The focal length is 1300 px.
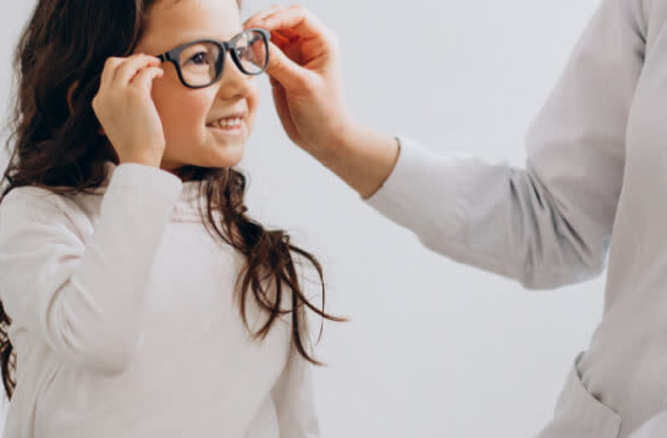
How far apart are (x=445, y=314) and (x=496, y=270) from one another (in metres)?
1.23

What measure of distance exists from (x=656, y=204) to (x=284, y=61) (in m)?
0.41

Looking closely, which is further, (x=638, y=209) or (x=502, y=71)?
(x=502, y=71)

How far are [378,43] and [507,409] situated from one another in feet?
2.64

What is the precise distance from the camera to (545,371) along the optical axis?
8.89ft

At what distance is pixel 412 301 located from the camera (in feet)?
8.86

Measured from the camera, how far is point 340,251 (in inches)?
106

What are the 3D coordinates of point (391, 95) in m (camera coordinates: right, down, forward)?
(0.12, -0.25, 2.66)

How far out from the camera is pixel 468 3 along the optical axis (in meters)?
2.63

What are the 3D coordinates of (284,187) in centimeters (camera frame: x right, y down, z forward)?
(-10, -7, 268)

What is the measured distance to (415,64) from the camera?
265 centimetres

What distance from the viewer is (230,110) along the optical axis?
4.31ft

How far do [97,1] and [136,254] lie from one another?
339 millimetres

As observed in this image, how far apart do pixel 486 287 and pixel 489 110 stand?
0.37 meters

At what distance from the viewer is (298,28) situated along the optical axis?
1.44 meters

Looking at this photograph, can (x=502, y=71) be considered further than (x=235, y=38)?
Yes

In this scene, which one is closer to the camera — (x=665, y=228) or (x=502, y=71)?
(x=665, y=228)

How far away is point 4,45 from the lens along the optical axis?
8.75 ft

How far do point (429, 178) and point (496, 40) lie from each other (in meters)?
1.26

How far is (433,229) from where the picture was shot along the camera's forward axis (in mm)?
1452

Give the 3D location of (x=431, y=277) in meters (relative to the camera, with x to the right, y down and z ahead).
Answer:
(0.20, 0.12, 2.70)
